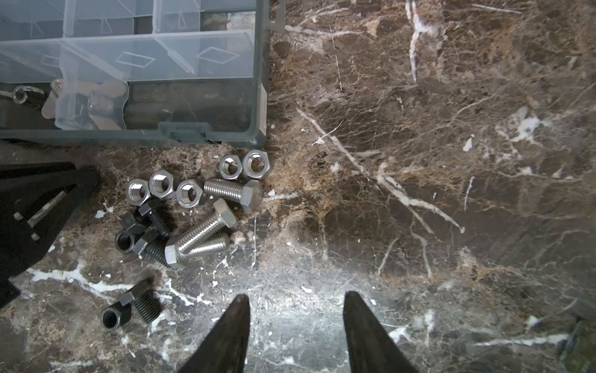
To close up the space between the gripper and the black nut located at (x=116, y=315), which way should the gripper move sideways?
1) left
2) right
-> 1
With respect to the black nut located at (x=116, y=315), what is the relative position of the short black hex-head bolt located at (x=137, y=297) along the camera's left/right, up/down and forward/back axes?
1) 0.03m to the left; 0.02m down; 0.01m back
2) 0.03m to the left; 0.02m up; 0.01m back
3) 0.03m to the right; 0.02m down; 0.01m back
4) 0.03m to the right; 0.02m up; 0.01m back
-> 4
